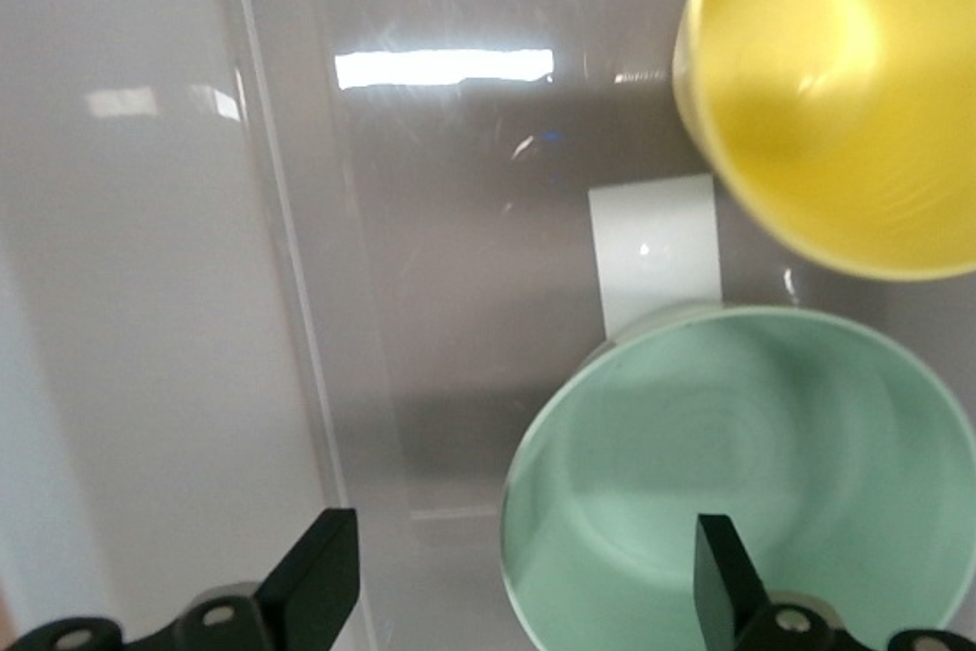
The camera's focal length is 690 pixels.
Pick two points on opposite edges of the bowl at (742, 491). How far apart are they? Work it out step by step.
Real span ≈ 12.6 cm
Opposite edges: (503, 568), (966, 420)
Span in the image = √((966 - 503)² + (568 - 420)²) = 486 px
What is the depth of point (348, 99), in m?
0.187
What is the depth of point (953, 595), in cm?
17.4
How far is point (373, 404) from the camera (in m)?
0.211
